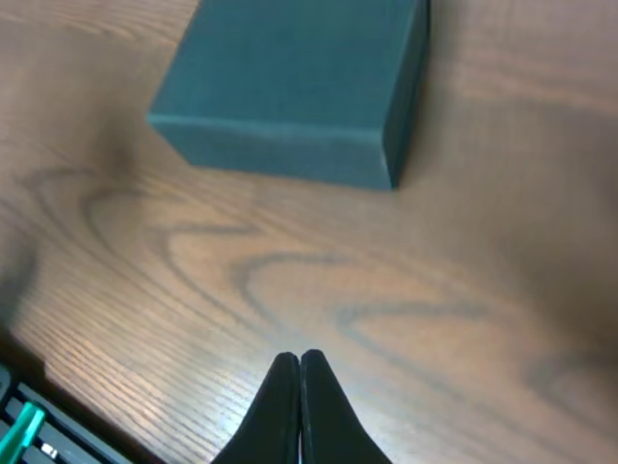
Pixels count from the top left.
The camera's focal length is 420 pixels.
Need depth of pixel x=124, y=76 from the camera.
The camera is 50 cm from pixel x=124, y=76.
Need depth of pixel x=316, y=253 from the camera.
The camera is 35 cm from pixel x=316, y=253.
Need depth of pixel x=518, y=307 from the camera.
The camera is 30 cm from pixel x=518, y=307.
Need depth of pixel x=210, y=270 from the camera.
The camera is 37 cm from pixel x=210, y=270.
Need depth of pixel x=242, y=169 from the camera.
The camera is 39 cm from pixel x=242, y=169.
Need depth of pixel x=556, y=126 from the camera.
The camera is 34 cm from pixel x=556, y=126.
